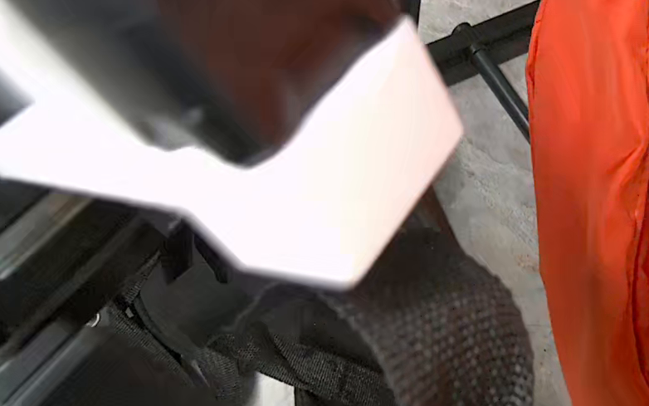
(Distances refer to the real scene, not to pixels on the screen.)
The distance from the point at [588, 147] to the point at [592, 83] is 2.9 cm.
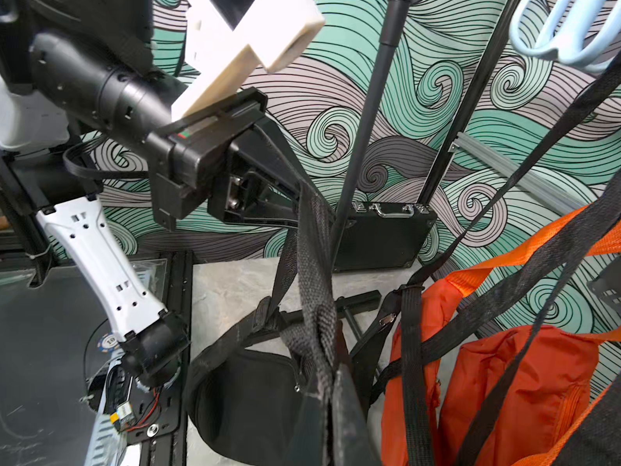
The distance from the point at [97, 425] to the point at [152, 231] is 37.4 cm.
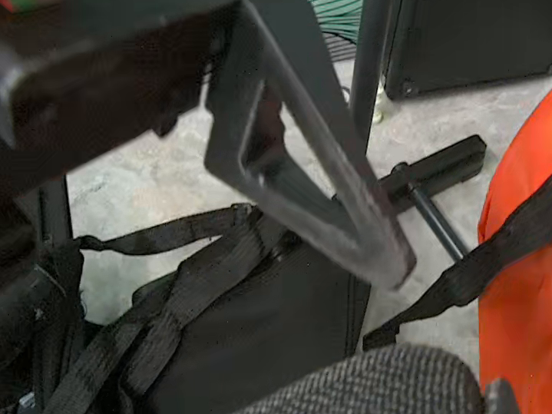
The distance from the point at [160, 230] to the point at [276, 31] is 41.3 cm.
